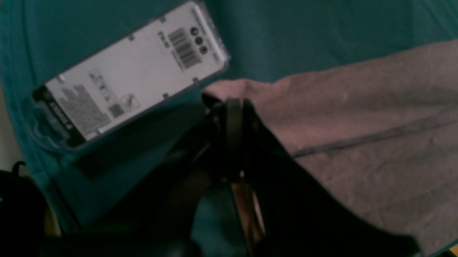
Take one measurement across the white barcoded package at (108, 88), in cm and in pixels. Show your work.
True span ≈ 12.9 cm
Edges: (48, 122), (216, 29)
Apparent span = √((216 - 48)² + (122 - 29)²) = 192 px
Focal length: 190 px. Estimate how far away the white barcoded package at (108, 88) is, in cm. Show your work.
Distance from the camera = focal length × true span / apparent span = 190 × 12.9 / 192 = 12.8 cm
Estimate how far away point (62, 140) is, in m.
0.133
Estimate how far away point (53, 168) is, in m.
0.146
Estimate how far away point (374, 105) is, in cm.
14.6
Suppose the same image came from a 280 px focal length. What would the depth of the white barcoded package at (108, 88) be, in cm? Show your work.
Distance from the camera = focal length × true span / apparent span = 280 × 12.9 / 192 = 18.8 cm
